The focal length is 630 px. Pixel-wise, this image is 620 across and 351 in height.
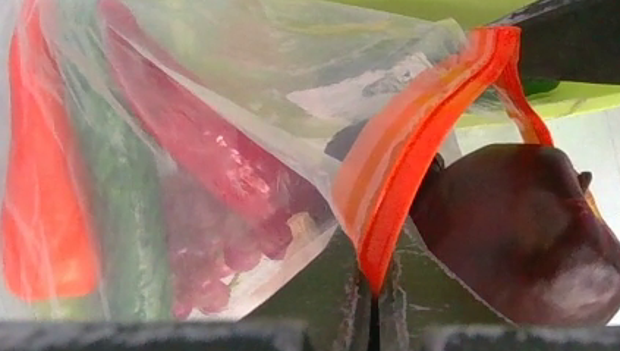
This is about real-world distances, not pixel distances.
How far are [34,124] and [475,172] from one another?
0.199 m

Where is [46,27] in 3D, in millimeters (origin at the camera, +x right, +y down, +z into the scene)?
(-124, -71, 309)

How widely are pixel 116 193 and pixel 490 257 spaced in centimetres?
17.8

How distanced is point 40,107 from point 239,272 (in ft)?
0.381

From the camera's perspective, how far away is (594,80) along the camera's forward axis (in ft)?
0.635

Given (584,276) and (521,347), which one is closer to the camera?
(521,347)

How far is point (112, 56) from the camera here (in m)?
0.294

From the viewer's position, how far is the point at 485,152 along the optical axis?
0.212 m

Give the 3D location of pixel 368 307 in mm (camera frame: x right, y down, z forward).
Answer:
(8, 18, 89)

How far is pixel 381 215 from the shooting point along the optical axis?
4.28 inches

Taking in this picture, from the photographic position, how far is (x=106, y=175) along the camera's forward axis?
0.298 metres

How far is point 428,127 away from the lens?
113 mm

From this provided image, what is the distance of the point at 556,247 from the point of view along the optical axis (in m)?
0.188

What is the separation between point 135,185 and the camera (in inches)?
11.68

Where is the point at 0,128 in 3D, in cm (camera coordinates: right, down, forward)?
(-14.3, -2.3, 31.1)

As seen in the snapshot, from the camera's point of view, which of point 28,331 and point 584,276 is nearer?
point 28,331

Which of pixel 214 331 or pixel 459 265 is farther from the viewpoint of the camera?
pixel 459 265

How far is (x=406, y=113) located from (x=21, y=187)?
22.9 centimetres

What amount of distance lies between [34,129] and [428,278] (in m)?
0.246

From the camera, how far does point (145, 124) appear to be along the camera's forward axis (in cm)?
28.5
